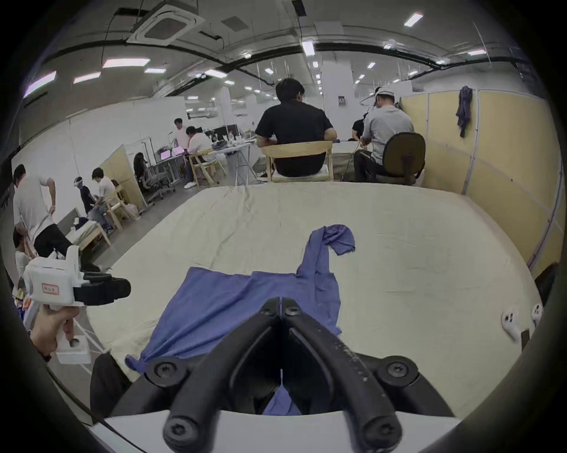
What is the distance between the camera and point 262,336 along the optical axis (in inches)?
2.78

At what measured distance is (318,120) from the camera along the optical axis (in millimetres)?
1006

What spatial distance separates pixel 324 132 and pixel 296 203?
67.7cm

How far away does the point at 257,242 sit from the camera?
0.575 metres

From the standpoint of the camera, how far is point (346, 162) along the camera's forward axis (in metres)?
1.720

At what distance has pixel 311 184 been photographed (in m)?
0.959

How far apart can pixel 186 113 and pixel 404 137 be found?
22.895 ft

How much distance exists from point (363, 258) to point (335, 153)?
1.586 metres

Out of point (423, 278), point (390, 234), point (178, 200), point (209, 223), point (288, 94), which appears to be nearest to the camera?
point (423, 278)

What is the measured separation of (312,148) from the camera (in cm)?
102.2

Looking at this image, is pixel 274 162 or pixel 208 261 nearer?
pixel 208 261

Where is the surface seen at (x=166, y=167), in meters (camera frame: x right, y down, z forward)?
(-3.006, -1.545, 3.444)

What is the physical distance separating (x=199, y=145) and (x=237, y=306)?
3.228 metres

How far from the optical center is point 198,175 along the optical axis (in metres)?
3.143

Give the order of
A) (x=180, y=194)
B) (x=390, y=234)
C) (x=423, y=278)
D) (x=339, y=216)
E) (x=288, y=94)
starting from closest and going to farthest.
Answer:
1. (x=423, y=278)
2. (x=390, y=234)
3. (x=339, y=216)
4. (x=288, y=94)
5. (x=180, y=194)

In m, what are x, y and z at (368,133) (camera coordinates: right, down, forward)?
(0.747, -0.821, 1.201)

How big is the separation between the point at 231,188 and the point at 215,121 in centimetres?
710.2

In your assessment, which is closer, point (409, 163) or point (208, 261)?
point (208, 261)

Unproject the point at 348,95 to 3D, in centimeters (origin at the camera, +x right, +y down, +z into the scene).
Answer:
(225.4, -461.4, 442.0)

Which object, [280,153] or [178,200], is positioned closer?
[280,153]

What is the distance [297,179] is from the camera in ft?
4.124

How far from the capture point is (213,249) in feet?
1.870

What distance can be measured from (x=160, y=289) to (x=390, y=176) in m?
1.633
